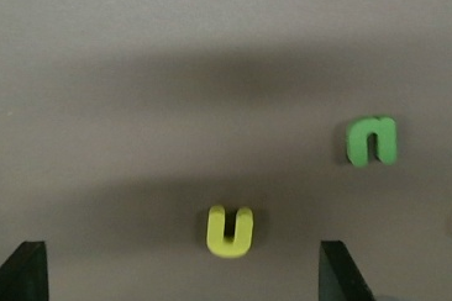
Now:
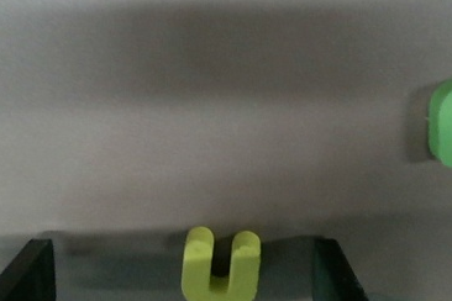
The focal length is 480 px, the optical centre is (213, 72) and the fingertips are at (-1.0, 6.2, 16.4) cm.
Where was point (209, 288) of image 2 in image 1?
[222, 242]
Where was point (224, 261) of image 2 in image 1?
[231, 226]
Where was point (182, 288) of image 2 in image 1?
[207, 242]
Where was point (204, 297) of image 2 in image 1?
[219, 248]
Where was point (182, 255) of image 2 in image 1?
[206, 224]
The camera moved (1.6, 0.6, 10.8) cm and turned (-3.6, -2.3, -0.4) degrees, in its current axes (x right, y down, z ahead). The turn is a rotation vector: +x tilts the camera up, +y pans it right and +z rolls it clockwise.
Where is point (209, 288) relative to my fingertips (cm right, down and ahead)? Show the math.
Same point in image 1: (222, 242)
Lens distortion: small
Corrected for the turn = (222, 242) rotated by (3.6, 2.3, 0.4) degrees = (240, 209)
Shift in y = 209 - 288 = -79 px
Pixels from centre = 209 - 72 = 137 px
Depth = (focal length * move down - pixels from centre * move ahead) / shift = (480 * 0.6 - 137 * 10.8) / (-79) = (288 - 1479.6) / (-79) = -1191.6 / (-79) = 15.1 cm
Right of the camera = (x - centre x) * depth / focal length = (209 - 213) * 15.1 / 480 = -0.1 cm
Down from the camera = (y - centre y) * depth / focal length = (288 - 72) * 15.1 / 480 = 6.8 cm
Offset = (right, down, depth) - fingertips = (-0.1, 6.8, 15.1) - (-1.0, 6.2, 16.4) = (0.9, 0.6, -1.3) cm
Would the fingertips close on that exact spot? yes
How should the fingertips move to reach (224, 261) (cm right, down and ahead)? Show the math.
Same point in image 1: (231, 226)
Lens distortion: small
Corrected for the turn = (231, 226) rotated by (3.6, 2.3, 0.4) degrees = (249, 194)
Shift in y = 194 - 261 = -67 px
Pixels from centre = 194 - 72 = 122 px
Depth = (focal length * move down - pixels from centre * move ahead) / shift = (480 * 0.6 - 122 * 10.8) / (-67) = (288 - 1317.6) / (-67) = -1029.6 / (-67) = 15.4 cm
Right of the camera = (x - centre x) * depth / focal length = (224 - 213) * 15.4 / 480 = 0.4 cm
Down from the camera = (y - centre y) * depth / focal length = (261 - 72) * 15.4 / 480 = 6.1 cm
Offset = (right, down, depth) - fingertips = (0.4, 6.1, 15.4) - (-1.0, 6.2, 16.4) = (1.4, -0.1, -1.0) cm
Would the fingertips close on that exact spot? yes
